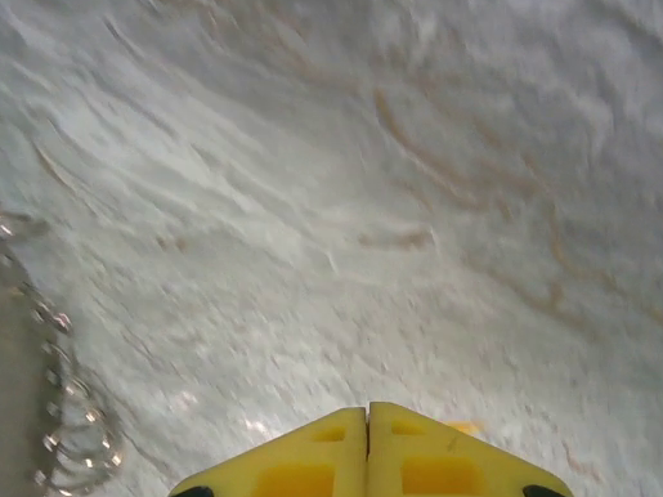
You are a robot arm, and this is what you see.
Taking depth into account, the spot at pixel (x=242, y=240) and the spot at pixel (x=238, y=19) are 0.079 m apart.
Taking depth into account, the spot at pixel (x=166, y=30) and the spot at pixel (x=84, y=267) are 0.093 m apart.
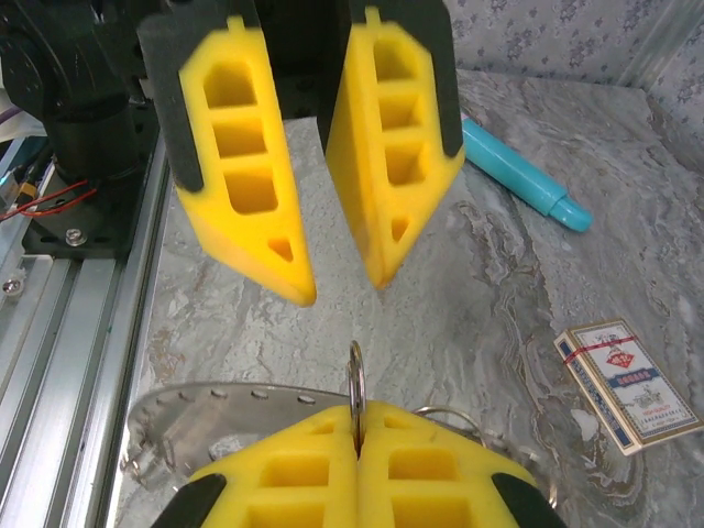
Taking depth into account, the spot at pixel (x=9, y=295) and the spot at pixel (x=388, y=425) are 0.308 m apart.
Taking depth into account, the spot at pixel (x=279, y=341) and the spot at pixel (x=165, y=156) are 0.222 m apart.
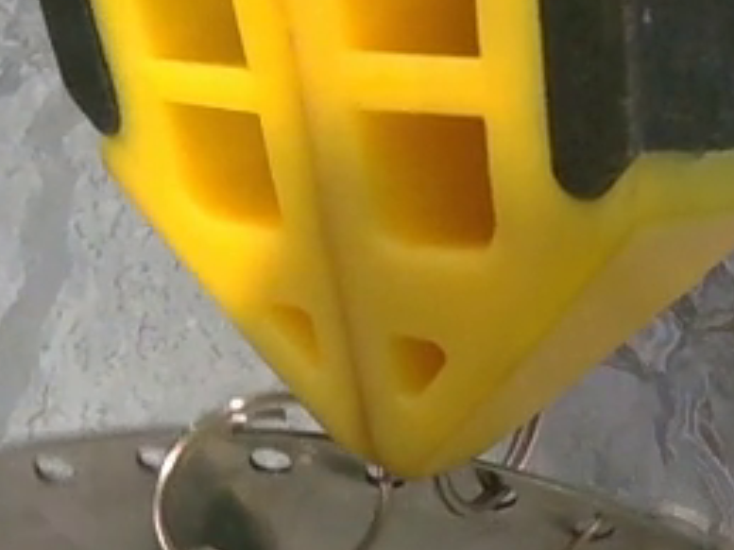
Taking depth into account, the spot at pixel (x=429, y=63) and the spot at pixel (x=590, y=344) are 0.024 m apart.
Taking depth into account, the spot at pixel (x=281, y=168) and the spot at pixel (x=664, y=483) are 0.257 m apart.
